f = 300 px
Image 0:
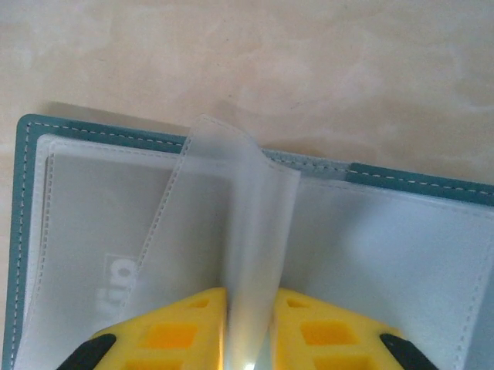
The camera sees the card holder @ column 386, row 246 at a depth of 8.5 cm.
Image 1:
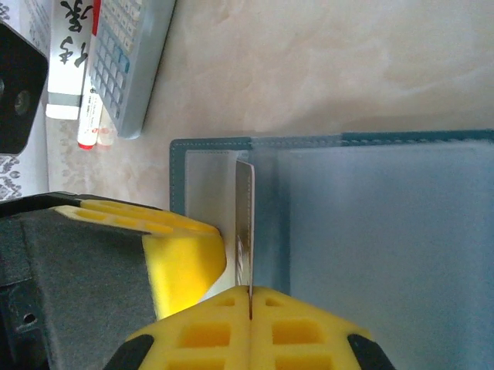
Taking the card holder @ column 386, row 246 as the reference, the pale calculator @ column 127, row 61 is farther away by 9.0 cm.
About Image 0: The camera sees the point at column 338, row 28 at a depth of 8.5 cm.
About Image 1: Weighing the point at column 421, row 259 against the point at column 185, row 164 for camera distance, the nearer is the point at column 421, row 259.
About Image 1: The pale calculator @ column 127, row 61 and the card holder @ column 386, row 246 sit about 16.9 cm from each other.
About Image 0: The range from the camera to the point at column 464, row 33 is 8.1 cm.
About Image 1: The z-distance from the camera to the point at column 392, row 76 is 8.3 cm.
